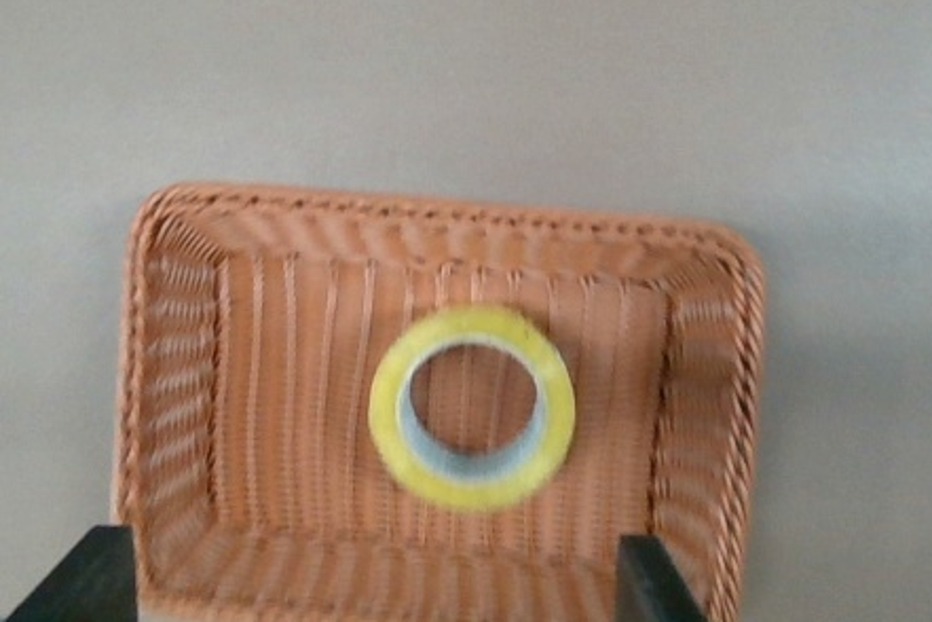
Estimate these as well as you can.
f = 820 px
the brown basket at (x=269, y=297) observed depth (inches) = 19.9
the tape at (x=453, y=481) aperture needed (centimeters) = 11.1
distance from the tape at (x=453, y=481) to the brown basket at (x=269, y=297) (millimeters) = 158
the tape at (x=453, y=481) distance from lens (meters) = 0.456
